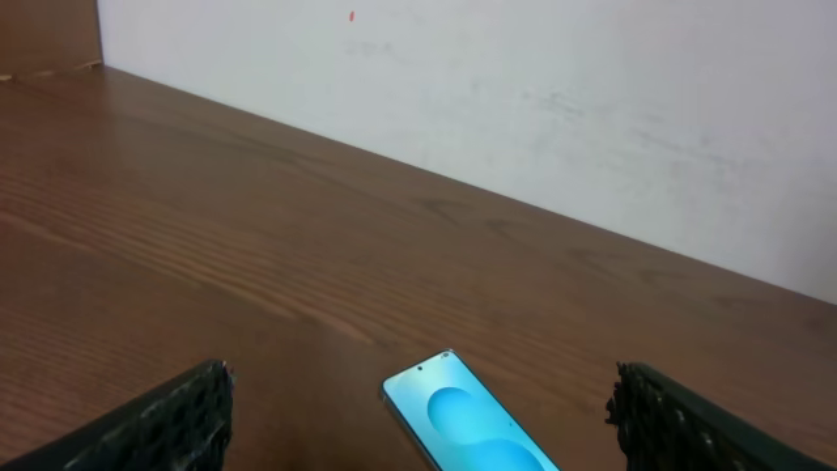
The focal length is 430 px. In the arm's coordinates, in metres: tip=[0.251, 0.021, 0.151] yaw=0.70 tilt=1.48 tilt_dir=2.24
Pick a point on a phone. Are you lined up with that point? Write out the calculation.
Phone: at (467, 421)
Going straight down, the gripper lands: below the image
Error right in the image ≈ 0.077 m
Error up in the image ≈ 0.108 m
Image right, in the arm's axes = (cos(yaw), sin(yaw)) = (cos(0.70), sin(0.70)) = (0.765, 0.644)
Image up, in the arm's axes = (-sin(yaw), cos(yaw)) = (-0.644, 0.765)
Move = error right · image right + error up · image up = 0.077 · (0.765, 0.644) + 0.108 · (-0.644, 0.765) = (-0.011, 0.132) m
Goal = tip + move = (0.251, 0.021) + (-0.011, 0.132) = (0.240, 0.153) m
Distance to move = √((-0.011)² + 0.132²) = 0.132 m
Lined up (within 0.02 m)? 0.132 ≥ 0.02, so no
